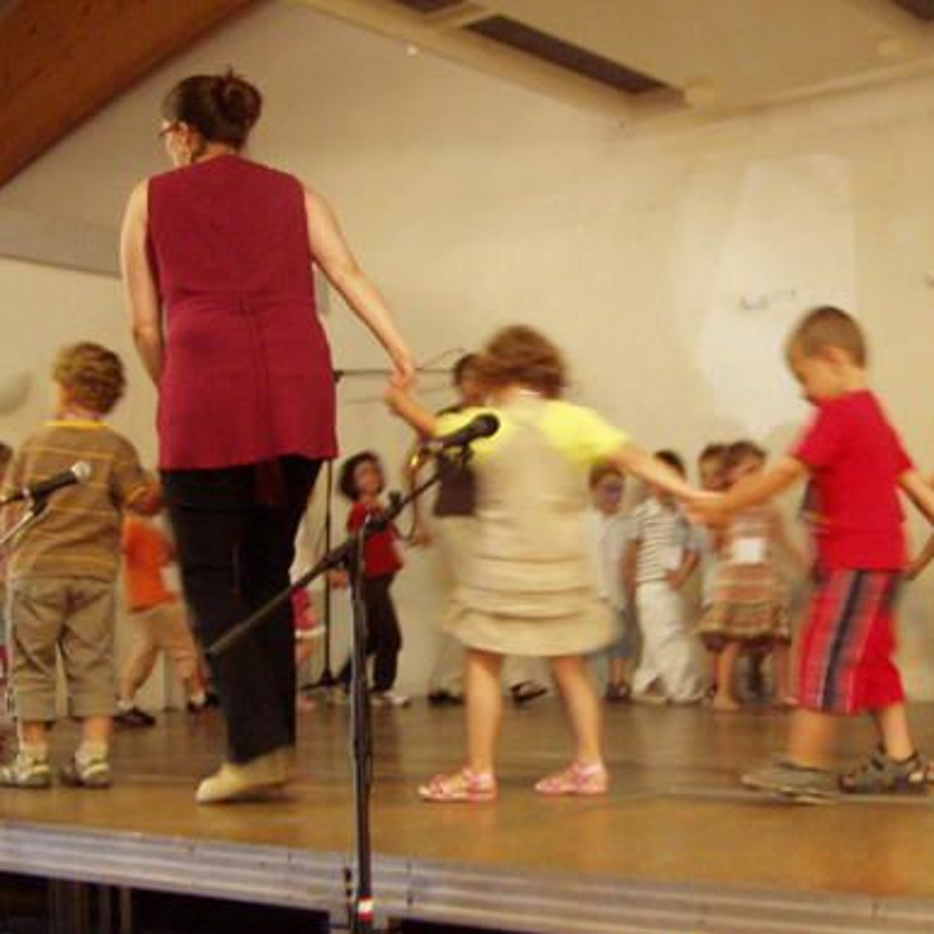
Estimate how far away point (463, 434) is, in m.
2.822
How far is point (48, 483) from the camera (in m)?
3.707
